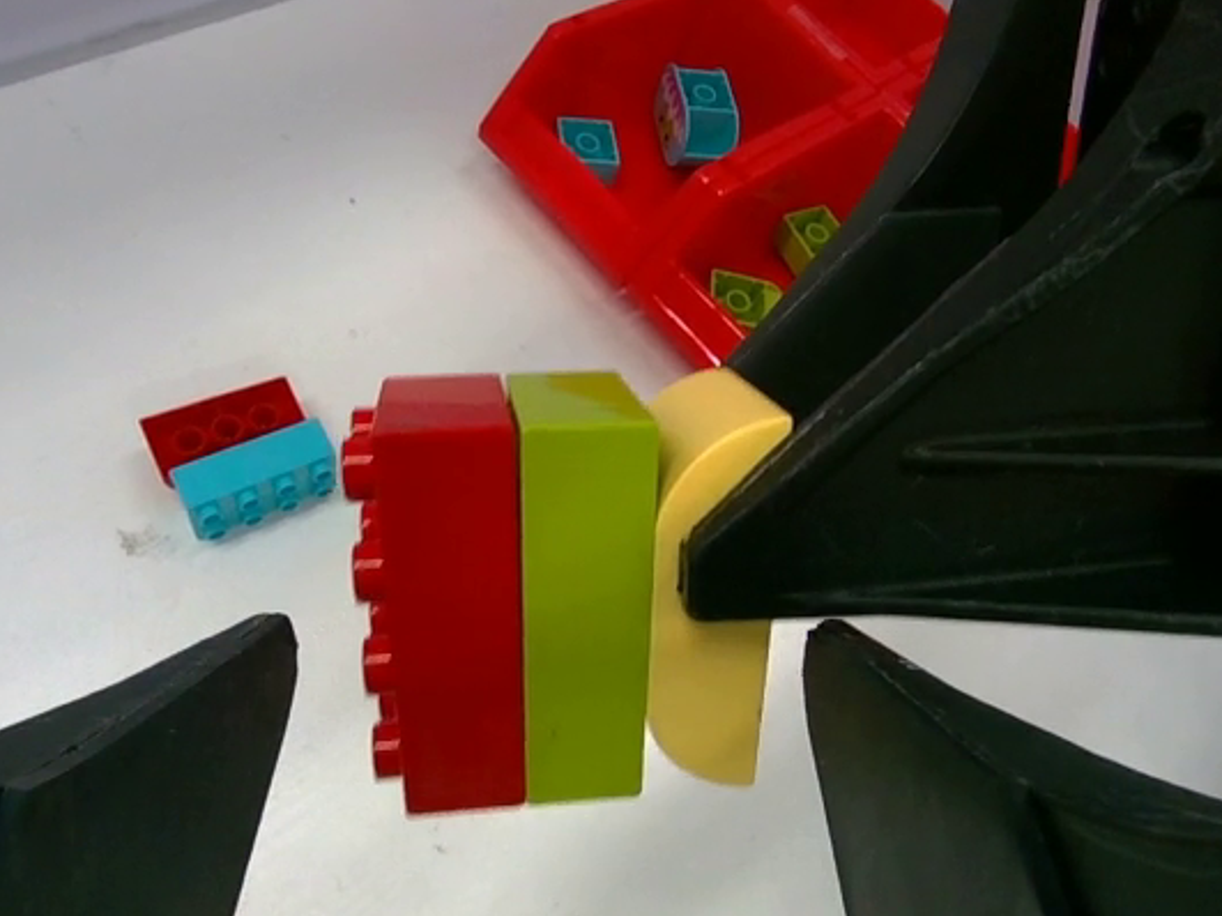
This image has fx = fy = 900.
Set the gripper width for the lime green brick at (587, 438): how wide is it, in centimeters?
Approx. 1.8 cm
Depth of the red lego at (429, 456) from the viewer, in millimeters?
Approx. 118 mm
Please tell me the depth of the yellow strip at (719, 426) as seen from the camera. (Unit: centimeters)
Approx. 12.9 cm
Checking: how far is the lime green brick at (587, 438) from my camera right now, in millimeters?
Approx. 120 mm
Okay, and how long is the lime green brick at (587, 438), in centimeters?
Approx. 6.6 cm
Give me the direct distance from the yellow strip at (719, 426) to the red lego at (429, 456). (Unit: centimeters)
Approx. 4.1 cm
